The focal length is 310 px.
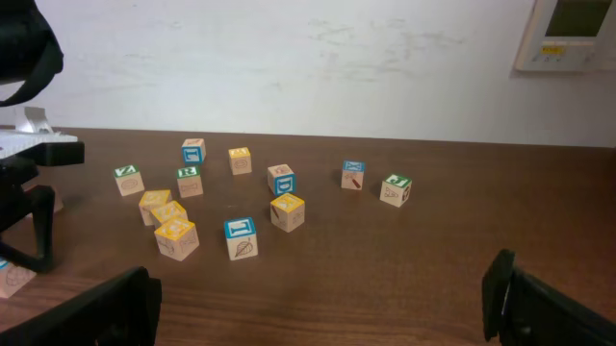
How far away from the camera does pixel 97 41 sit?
1.846 ft

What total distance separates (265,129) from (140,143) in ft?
0.781

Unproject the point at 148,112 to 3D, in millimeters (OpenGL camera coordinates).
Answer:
(-316, 119, -627)

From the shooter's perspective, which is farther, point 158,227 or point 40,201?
point 158,227

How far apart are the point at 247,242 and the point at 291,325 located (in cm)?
9.7

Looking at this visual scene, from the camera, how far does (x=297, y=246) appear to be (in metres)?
0.353

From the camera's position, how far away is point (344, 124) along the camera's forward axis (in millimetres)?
615

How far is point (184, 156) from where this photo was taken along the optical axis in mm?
512

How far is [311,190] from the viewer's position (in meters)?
0.455

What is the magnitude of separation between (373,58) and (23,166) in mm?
498

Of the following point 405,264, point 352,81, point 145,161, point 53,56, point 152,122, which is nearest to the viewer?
point 53,56

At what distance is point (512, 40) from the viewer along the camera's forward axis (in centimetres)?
51.5

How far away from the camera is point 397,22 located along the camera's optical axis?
1.692 feet

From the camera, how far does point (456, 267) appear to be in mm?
328

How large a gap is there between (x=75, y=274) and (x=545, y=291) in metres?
0.384

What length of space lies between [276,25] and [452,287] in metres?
0.471

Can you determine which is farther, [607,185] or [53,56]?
[607,185]

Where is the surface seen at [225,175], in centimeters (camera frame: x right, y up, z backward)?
(-12.4, -0.5, -48.8)

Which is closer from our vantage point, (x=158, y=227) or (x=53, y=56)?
(x=53, y=56)

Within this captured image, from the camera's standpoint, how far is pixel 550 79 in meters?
0.541

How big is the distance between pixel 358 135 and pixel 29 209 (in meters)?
0.509

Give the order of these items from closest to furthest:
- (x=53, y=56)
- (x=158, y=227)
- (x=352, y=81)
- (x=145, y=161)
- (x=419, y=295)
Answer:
(x=53, y=56)
(x=419, y=295)
(x=158, y=227)
(x=145, y=161)
(x=352, y=81)

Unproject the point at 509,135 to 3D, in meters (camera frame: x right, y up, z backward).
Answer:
(0.397, 0.070, -0.603)
